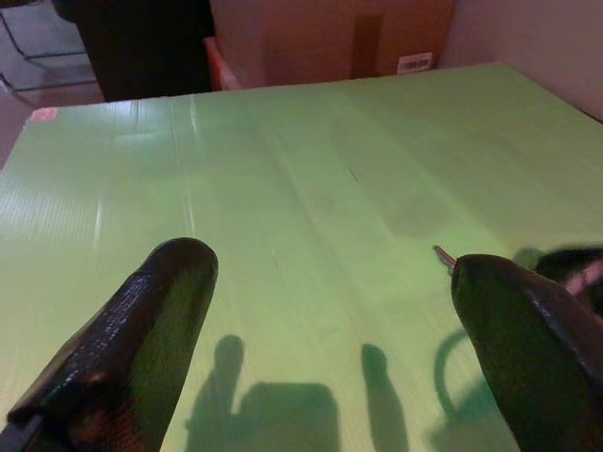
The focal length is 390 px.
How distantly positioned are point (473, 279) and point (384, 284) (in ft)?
0.513

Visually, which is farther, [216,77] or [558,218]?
[216,77]

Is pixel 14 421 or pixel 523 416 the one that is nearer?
pixel 14 421

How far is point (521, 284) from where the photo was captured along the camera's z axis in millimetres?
77

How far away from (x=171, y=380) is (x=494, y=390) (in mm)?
69

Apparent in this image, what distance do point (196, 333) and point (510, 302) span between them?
0.070 meters

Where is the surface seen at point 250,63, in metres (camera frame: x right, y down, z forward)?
(-0.085, -0.245, 0.571)

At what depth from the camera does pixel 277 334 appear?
216 millimetres

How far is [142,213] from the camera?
0.281 m

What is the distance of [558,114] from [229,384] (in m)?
0.457

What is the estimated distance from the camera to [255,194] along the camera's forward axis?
0.305 m

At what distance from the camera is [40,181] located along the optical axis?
0.988 ft

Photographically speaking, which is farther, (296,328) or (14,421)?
(296,328)

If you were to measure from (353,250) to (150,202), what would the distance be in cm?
15.8

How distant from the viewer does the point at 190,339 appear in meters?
0.085

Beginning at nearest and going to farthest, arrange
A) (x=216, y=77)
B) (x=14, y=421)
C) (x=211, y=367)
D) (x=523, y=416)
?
(x=14, y=421) < (x=523, y=416) < (x=211, y=367) < (x=216, y=77)

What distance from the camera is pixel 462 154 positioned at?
0.363 metres

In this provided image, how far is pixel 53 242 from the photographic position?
0.838 ft

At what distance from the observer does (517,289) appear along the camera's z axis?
77 millimetres

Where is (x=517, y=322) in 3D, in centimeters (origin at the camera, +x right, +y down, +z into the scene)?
(4.2, 1.9, 7.5)

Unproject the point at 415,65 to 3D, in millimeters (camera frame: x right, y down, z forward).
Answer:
(174, -258, 609)

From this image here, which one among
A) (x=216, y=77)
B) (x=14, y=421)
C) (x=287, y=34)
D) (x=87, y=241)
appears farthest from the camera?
(x=216, y=77)

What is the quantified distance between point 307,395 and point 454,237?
6.29 inches
